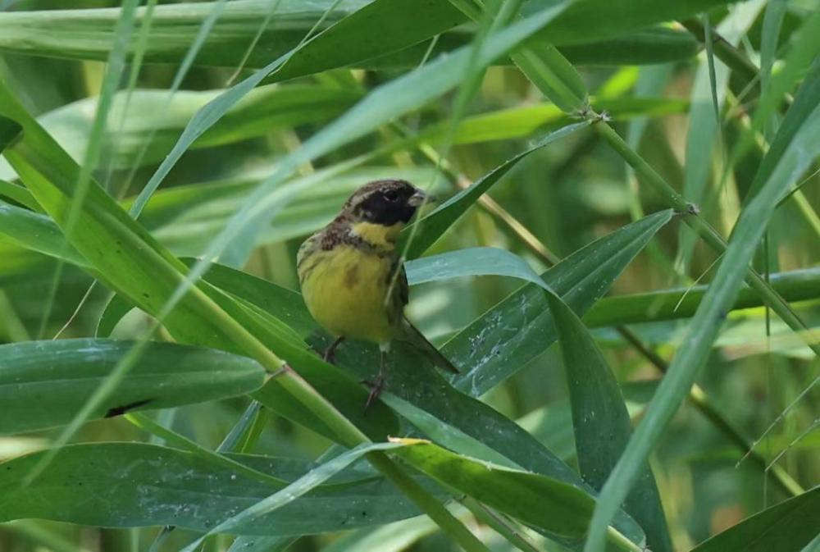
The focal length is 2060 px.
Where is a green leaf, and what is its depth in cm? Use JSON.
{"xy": [532, 310], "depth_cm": 87.5}
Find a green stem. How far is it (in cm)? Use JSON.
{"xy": [659, 310], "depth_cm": 95.5}
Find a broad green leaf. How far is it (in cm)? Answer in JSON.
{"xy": [578, 52], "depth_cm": 96.7}
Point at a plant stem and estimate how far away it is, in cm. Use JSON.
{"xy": [721, 421], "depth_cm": 112.0}
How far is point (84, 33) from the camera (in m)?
0.890
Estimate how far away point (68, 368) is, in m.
0.755
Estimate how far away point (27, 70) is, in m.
1.413
